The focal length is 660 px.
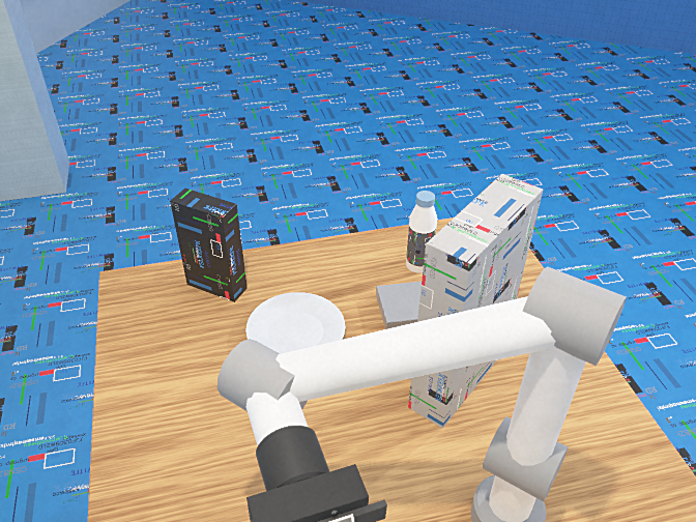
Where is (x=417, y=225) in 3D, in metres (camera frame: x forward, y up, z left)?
(1.097, 0.059, -0.115)

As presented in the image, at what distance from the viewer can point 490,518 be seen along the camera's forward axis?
78.2 centimetres

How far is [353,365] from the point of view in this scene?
60.7 centimetres

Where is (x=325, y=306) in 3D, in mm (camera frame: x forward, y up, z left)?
(1078, -73, 36)

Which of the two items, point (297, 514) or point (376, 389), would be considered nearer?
point (297, 514)

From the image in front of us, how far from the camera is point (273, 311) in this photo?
3.519 feet

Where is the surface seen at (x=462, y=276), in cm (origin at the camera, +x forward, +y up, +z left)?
(73.8, -1.7, -12.7)

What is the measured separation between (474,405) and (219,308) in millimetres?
438

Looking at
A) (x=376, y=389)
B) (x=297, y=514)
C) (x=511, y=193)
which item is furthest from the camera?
(x=376, y=389)

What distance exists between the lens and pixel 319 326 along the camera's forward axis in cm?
105.5

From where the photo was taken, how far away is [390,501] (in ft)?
2.73

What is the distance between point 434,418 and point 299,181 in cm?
184.8

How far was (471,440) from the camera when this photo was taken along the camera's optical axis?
90.3 centimetres

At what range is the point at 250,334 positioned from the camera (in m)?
1.03

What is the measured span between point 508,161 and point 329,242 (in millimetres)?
1750

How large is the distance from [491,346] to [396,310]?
47.9 centimetres

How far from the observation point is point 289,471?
55.2cm

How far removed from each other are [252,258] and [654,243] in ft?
5.65

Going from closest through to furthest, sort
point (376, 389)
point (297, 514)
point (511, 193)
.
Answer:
point (297, 514), point (511, 193), point (376, 389)

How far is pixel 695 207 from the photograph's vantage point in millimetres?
2538

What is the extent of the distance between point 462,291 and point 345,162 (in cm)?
207.3

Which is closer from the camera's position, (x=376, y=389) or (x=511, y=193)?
(x=511, y=193)

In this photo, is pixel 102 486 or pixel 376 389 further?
pixel 376 389
